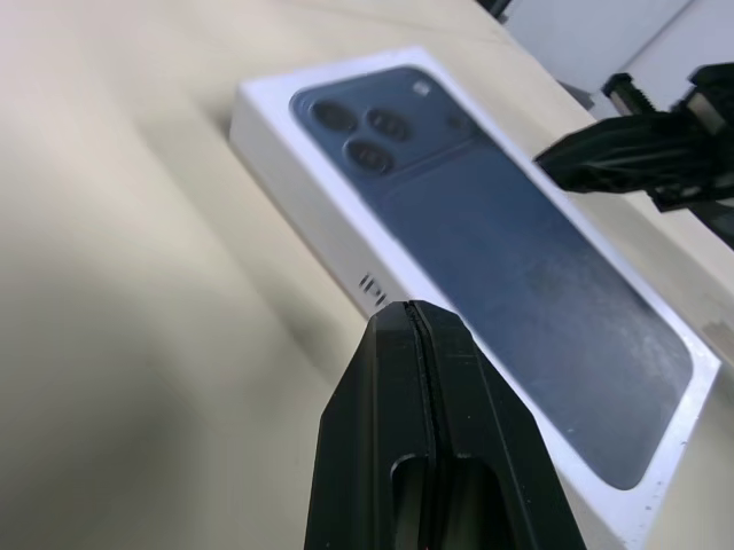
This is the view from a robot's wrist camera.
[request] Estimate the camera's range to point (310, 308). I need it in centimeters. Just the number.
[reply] 15
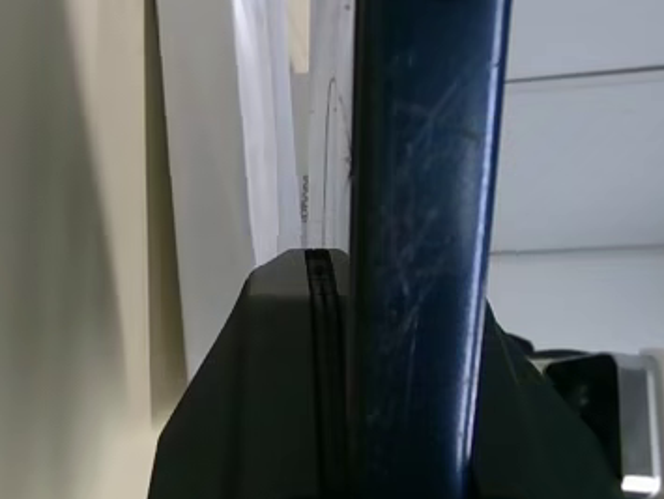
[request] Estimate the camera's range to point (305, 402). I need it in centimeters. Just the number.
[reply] 7
